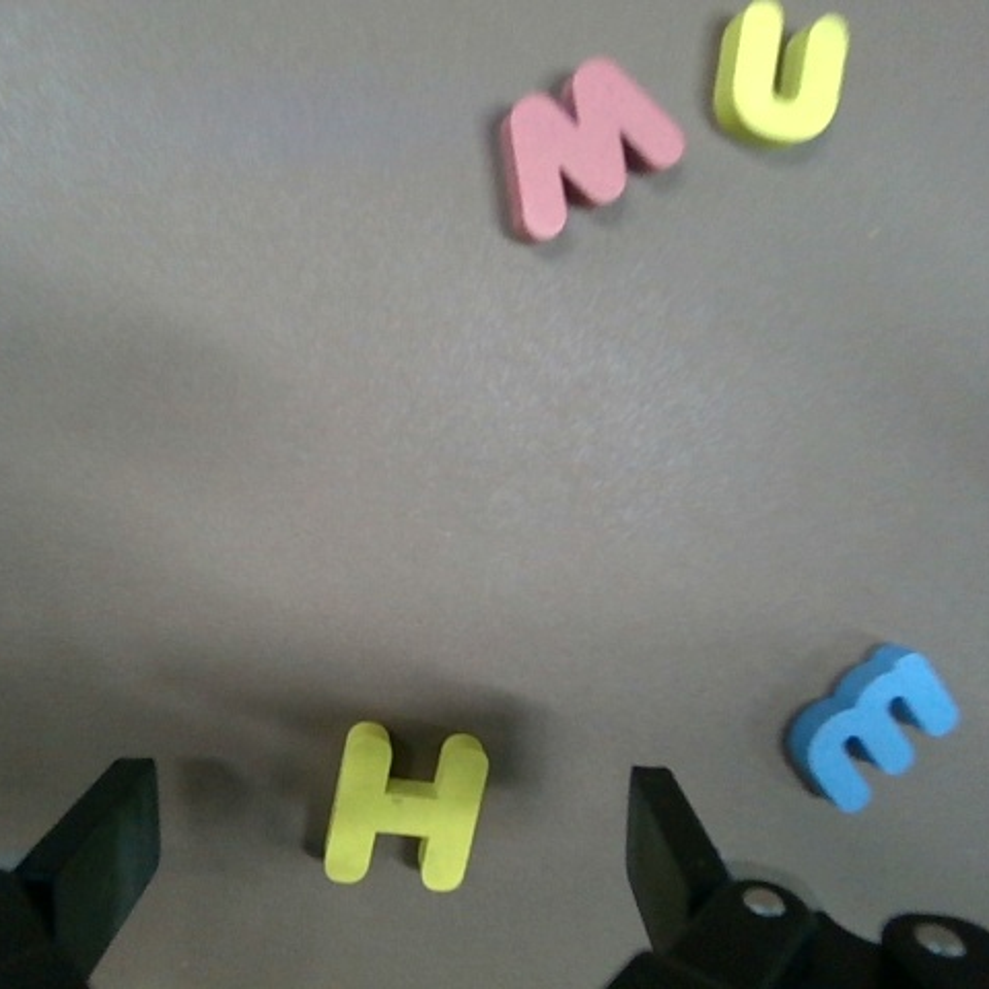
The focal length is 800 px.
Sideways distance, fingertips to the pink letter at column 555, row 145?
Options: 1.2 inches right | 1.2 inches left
1.2 inches right
